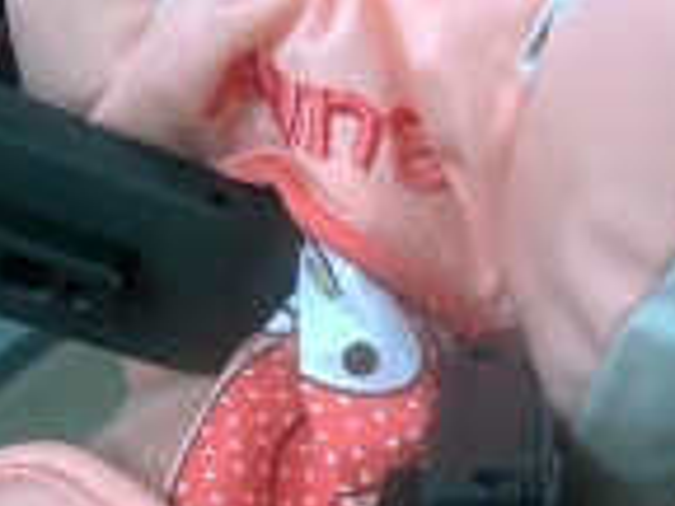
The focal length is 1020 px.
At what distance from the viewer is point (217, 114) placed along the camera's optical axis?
0.341ft

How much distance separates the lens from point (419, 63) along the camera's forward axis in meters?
0.089

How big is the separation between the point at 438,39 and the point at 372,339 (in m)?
0.027

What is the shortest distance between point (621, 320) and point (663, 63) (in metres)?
0.019

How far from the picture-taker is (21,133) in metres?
0.113

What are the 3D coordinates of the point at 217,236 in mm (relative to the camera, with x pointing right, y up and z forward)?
(-10, 1, 93)

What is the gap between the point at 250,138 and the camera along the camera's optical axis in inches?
4.11

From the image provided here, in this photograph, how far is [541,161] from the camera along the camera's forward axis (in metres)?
0.080

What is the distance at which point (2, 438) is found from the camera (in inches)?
13.76

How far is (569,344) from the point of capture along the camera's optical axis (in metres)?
0.080

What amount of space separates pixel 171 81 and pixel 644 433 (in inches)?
2.18

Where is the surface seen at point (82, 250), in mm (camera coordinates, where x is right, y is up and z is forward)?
(-22, 0, 99)

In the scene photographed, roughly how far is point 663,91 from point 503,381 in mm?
28

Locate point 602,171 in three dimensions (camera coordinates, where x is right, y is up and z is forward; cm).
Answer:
(2.0, 0.6, 7.5)

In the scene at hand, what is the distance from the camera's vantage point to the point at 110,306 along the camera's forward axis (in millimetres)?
96

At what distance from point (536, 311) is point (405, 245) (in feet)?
0.049

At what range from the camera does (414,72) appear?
0.090m
